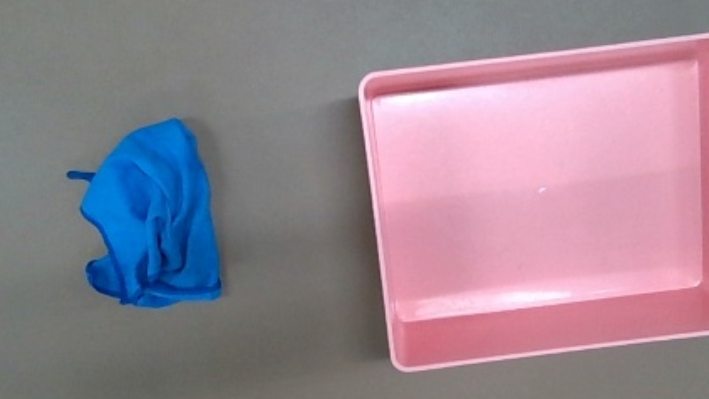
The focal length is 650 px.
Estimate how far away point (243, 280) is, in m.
0.62
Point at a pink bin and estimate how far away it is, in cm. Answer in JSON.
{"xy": [575, 198], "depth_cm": 60.5}
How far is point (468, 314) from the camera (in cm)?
62.8
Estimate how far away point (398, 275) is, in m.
0.62
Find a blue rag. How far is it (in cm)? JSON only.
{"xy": [148, 195], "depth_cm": 57.7}
